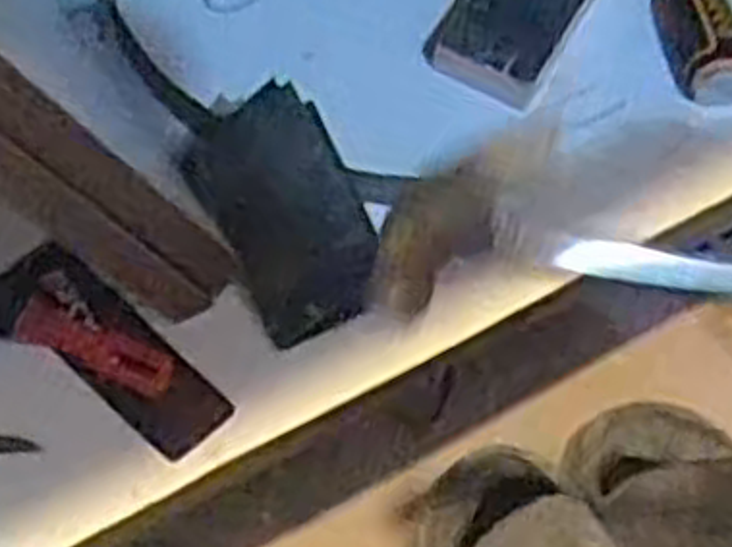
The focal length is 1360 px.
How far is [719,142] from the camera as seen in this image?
2.455 ft

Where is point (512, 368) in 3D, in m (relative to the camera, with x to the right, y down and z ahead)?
(0.089, 0.058, 0.828)

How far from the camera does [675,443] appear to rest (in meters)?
0.80

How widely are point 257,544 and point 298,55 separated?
282 millimetres

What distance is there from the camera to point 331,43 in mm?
799

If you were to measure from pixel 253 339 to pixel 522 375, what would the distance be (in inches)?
8.75

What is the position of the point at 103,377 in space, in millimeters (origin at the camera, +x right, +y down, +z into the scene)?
(-124, 49, 639)

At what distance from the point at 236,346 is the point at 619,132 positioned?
0.24 meters

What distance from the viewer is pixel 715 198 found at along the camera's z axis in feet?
2.39

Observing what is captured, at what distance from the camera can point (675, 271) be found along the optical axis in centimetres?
44.8

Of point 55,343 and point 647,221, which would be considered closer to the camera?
point 55,343

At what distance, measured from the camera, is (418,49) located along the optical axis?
0.80 metres

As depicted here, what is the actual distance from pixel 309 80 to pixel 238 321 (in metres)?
0.18

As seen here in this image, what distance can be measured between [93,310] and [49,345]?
0.088 feet

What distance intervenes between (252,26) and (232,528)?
290mm

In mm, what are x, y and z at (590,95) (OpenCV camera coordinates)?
(124, -98, 763)

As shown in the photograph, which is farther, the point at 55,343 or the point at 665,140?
the point at 665,140

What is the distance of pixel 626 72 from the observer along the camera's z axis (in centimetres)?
77.8

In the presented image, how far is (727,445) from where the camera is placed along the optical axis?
80.2cm

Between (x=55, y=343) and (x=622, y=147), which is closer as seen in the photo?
(x=55, y=343)

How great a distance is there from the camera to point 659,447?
79.8 cm
